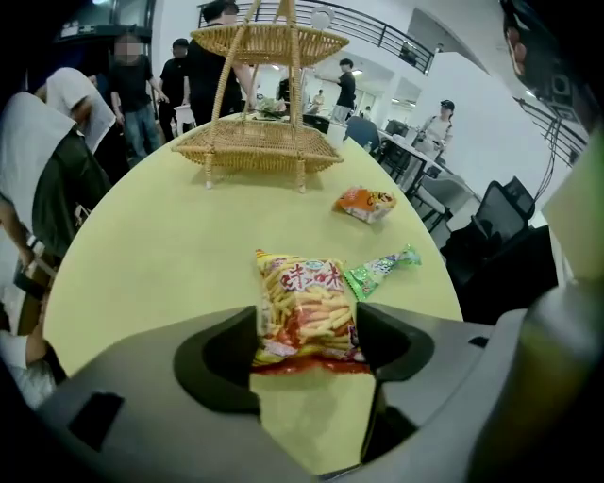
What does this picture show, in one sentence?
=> It shows a gripper's view of packaged snacks and a tiered wicker basket on a table, with people standing around in the room behind.
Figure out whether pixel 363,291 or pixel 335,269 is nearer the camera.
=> pixel 335,269
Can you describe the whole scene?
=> A gripper with dark jaws is at a yellow-green table, with a colourful snack bag between its jaws. A green packet, an orange packet and a two-tiered wicker basket are also on the table. Several people, some chairs and an upper-level railing can be seen in the background of a bright indoor space.
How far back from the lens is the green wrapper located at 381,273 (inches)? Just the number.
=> 5.5
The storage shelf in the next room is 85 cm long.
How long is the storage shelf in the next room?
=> 85 cm
